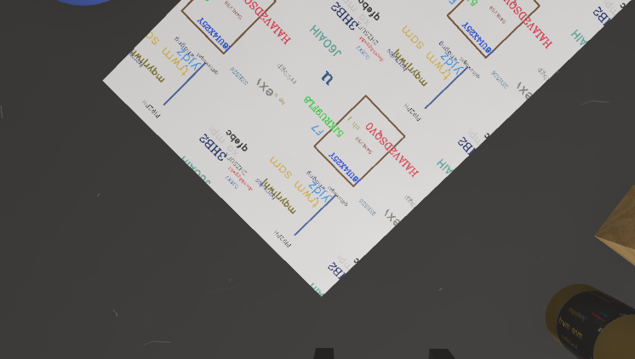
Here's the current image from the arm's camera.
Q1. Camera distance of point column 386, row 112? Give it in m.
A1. approx. 0.309 metres

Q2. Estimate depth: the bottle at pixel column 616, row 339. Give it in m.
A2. approx. 0.253 metres

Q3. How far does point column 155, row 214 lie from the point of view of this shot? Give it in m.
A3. approx. 0.315 metres

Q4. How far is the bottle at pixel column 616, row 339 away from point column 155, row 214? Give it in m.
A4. approx. 0.296 metres

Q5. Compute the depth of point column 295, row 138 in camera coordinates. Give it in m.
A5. approx. 0.310 metres

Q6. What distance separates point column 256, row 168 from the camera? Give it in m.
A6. approx. 0.312 metres

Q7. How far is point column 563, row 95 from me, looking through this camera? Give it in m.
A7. approx. 0.308 metres

